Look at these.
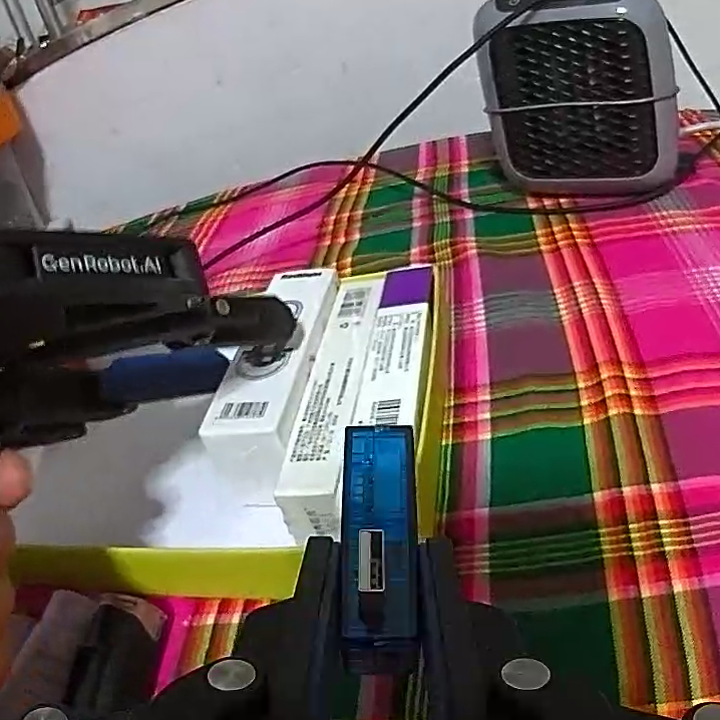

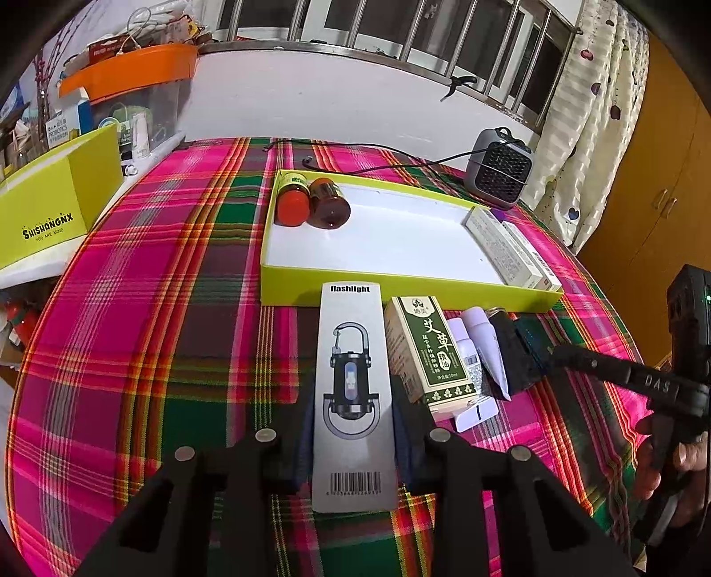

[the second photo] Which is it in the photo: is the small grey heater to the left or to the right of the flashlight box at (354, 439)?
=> right
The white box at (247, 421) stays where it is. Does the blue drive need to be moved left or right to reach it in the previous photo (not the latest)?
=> left
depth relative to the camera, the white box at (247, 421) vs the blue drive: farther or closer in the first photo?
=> farther
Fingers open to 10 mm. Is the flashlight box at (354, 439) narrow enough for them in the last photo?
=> no
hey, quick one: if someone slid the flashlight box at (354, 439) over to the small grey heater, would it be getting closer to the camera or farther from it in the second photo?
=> farther
